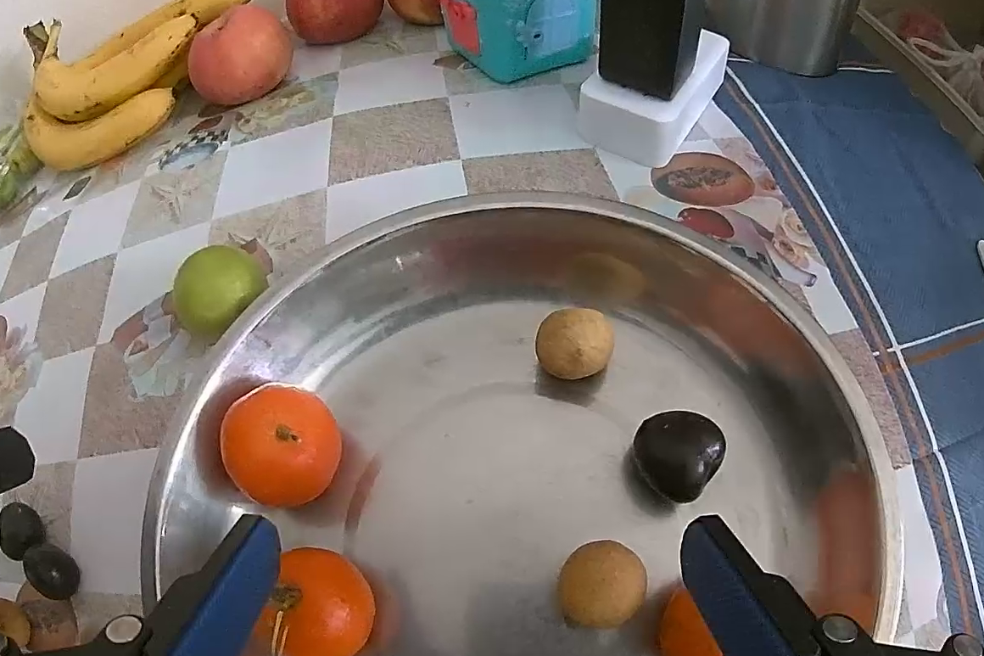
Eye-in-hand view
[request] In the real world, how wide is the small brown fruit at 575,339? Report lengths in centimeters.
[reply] 2.6 cm
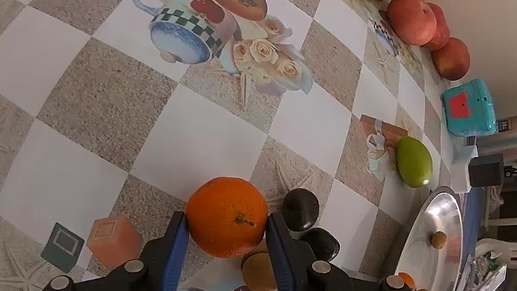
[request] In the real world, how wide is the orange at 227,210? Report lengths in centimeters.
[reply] 3.6 cm
